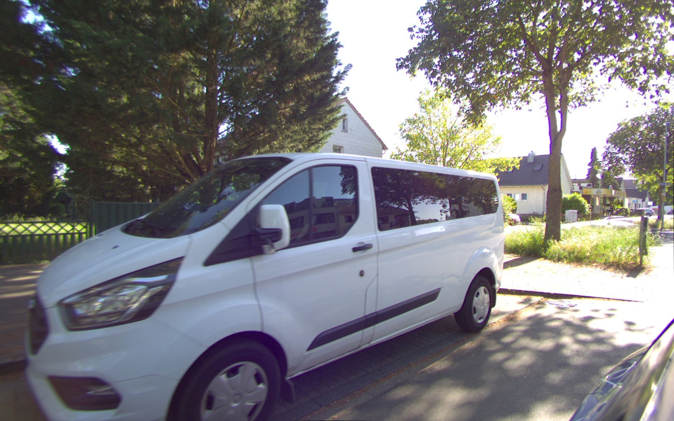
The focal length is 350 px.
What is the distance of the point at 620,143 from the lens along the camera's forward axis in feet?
106

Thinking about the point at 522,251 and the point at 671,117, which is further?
the point at 671,117

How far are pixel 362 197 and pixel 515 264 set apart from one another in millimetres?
6832

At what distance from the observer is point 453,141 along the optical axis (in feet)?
81.9

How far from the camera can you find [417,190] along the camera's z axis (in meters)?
3.49

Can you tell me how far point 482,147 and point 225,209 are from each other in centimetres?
2513

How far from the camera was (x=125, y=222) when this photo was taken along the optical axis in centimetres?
302

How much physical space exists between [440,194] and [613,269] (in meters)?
7.06

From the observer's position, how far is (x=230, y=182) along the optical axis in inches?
104

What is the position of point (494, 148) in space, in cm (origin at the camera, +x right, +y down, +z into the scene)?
(1156, -401, 2492)

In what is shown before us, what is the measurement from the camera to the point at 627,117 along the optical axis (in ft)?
110

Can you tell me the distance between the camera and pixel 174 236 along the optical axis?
85.9 inches

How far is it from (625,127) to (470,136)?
1737 centimetres

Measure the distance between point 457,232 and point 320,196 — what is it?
1986 millimetres

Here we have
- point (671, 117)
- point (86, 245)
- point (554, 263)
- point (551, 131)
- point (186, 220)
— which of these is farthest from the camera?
point (671, 117)

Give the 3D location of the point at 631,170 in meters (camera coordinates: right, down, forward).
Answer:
(30.30, -3.52, 35.33)

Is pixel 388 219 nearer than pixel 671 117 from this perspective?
Yes

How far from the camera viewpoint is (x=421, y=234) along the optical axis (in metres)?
3.40

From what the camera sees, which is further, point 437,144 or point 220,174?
point 437,144

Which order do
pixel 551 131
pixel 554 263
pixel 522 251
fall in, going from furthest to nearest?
pixel 551 131 > pixel 522 251 > pixel 554 263

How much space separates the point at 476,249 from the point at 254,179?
294 cm

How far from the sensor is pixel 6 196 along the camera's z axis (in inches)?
791

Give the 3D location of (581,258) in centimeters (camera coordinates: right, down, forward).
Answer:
(666, 134, 931)
